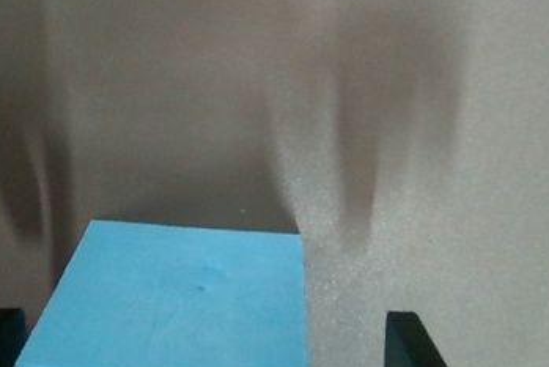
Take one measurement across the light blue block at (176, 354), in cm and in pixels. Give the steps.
Actual size ≈ 5.8 cm
Opposite edges: (21, 354), (307, 354)
Apparent size = 307 - 21 = 286 px
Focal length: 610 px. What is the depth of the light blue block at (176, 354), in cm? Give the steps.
Depth = focal length · actual size / apparent size = 610 · 5.8 / 286 = 12.4 cm
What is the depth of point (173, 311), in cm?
13.7
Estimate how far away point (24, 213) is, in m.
0.17
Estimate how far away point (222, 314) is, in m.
0.14
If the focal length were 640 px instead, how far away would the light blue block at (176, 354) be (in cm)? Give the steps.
Depth = focal length · actual size / apparent size = 640 · 5.8 / 286 = 13.0 cm
